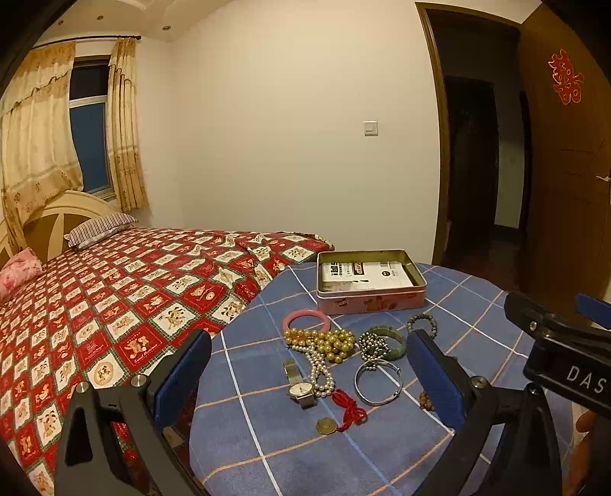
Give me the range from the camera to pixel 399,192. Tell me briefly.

The estimated depth of pixel 399,192 from the camera is 137.1 cm.

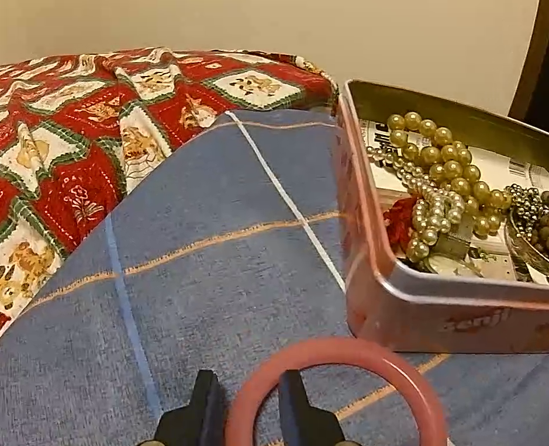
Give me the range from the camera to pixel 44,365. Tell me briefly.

The estimated depth of pixel 44,365 from the camera is 10.7 cm.

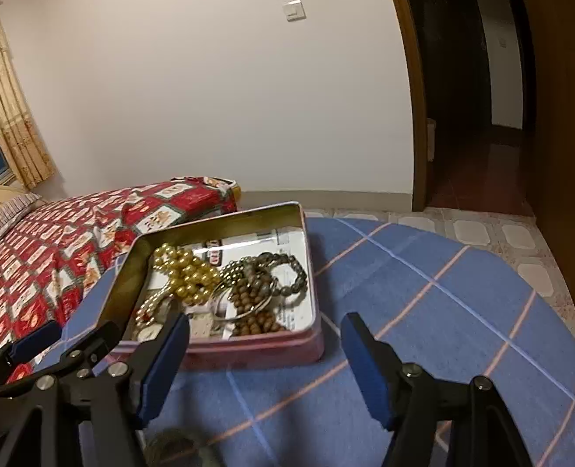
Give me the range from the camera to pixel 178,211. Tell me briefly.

The estimated depth of pixel 178,211 from the camera is 45.9 cm.

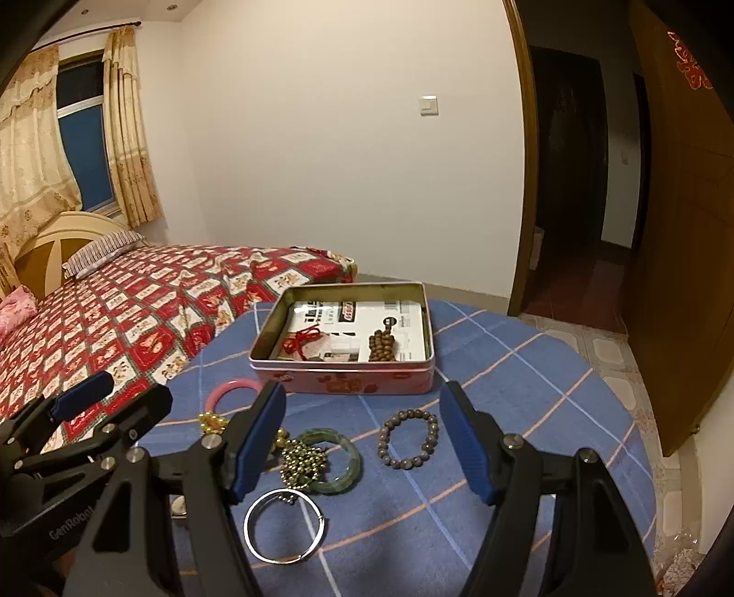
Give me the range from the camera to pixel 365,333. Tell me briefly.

The estimated depth of pixel 365,333 from the camera is 36.8 cm.

